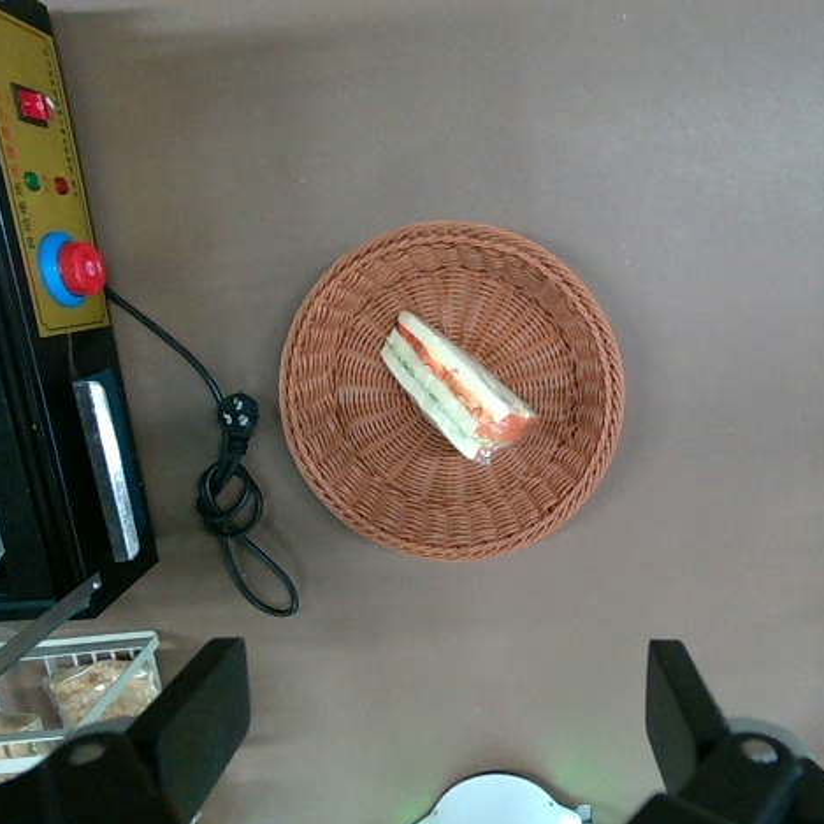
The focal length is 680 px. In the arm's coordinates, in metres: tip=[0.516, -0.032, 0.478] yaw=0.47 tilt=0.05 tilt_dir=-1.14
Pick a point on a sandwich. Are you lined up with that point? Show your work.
Sandwich: at (454, 387)
Where the gripper would land: (485, 397)
Gap right in the image ≈ -0.025 m
Gap up in the image ≈ 0.005 m
Image right, in the arm's axes = (cos(yaw), sin(yaw)) = (cos(0.47), sin(0.47)) = (0.892, 0.453)
Image up, in the arm's axes = (-sin(yaw), cos(yaw)) = (-0.453, 0.892)
Move = gap right · image right + gap up · image up = -0.025 · (0.892, 0.453) + 0.005 · (-0.453, 0.892) = (-0.025, -0.007) m
New position = tip + move = (0.516, -0.032) + (-0.025, -0.007) = (0.491, -0.039) m
Distance to move = √((-0.025)² + (-0.007)²) = 0.026 m
Lined up (within 0.02 m)? 0.026 ≥ 0.02, so no
